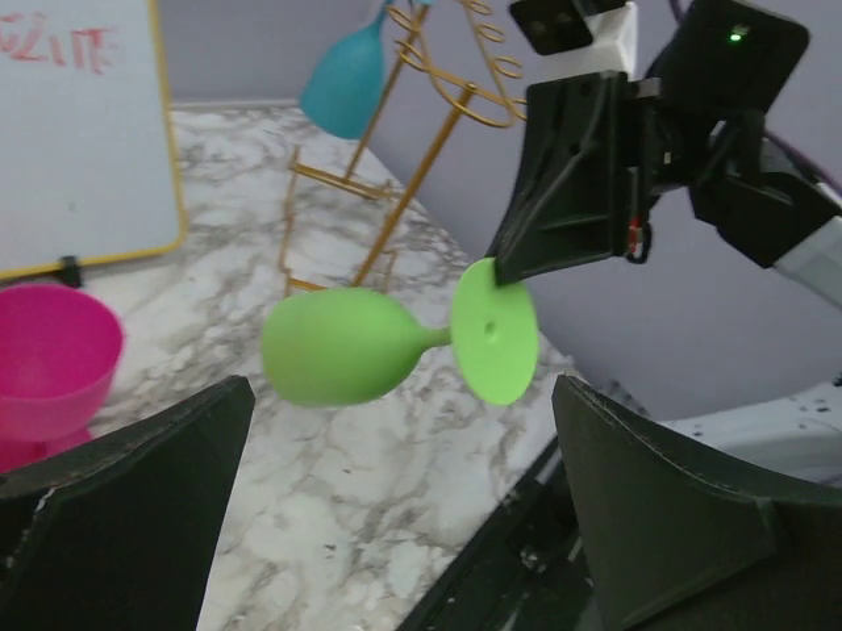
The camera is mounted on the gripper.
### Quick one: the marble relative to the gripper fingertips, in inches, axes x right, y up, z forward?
-2.4, -6.4, 14.7

